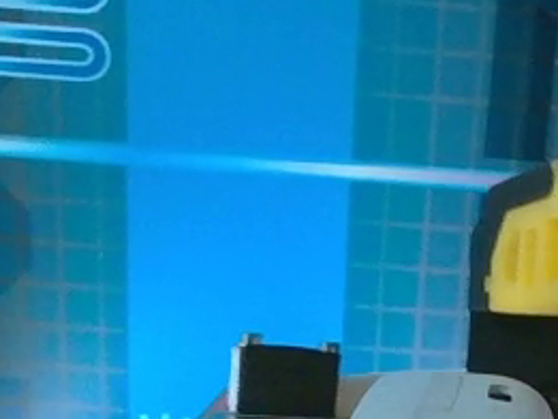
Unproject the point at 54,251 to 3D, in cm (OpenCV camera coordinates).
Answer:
(-19.2, 3.9, 77.8)

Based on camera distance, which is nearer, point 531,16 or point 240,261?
point 531,16

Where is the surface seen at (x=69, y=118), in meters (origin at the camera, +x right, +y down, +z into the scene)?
(-0.172, -0.074, 0.758)

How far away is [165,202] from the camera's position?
2.473 feet

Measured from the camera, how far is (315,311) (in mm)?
742

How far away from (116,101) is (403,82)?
0.24 metres

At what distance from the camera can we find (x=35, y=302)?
2.583 ft

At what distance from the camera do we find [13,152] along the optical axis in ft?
2.53

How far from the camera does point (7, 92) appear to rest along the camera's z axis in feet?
2.51

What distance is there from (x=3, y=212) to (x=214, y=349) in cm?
21.5

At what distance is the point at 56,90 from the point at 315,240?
0.812ft

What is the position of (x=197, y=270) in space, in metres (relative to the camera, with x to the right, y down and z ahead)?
(-0.069, 0.055, 0.757)

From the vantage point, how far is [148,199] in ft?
2.48

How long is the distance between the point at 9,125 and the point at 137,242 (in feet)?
0.47

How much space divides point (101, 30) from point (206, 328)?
263 mm

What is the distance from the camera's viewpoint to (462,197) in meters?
0.71

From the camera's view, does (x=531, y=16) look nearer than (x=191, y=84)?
Yes

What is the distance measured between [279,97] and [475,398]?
64.2 cm

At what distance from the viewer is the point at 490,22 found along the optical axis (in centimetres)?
68.5

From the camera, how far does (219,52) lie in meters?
0.73
